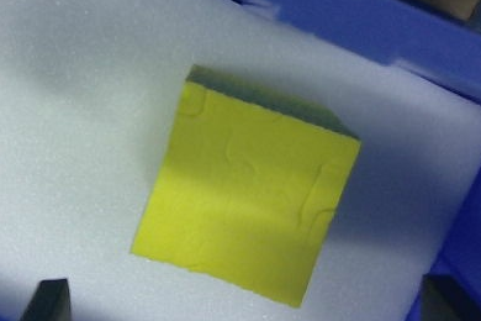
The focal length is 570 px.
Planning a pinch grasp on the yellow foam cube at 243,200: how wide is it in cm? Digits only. 5.9
